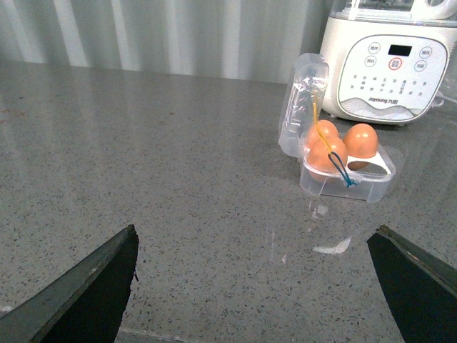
- Along the direction of approach, how far does the box at x=358, y=188 lie ahead of the tips, in centimeters? Tell me briefly.
- Still 19.1cm.
- Is the box at x=358, y=188 positioned to the left or right of the gripper in this frame? Answer in a sentence.
- For the box at x=358, y=188, it's right.
